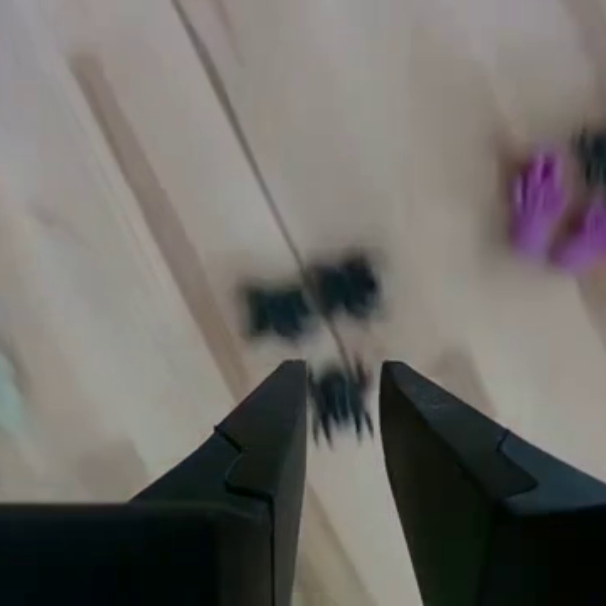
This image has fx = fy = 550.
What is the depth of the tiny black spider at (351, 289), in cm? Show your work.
Real span: about 2.2 cm
Edges: (318, 300), (378, 281)
Span in pixels = sqrt((378 - 318)^2 + (300 - 281)^2) = 63 px
Distance from the camera = focal length * real span / span in pixels = 550 * 2.2 / 63 = 19.2 cm
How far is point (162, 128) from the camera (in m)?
0.195
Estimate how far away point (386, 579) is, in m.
0.212
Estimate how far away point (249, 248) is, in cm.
19.9
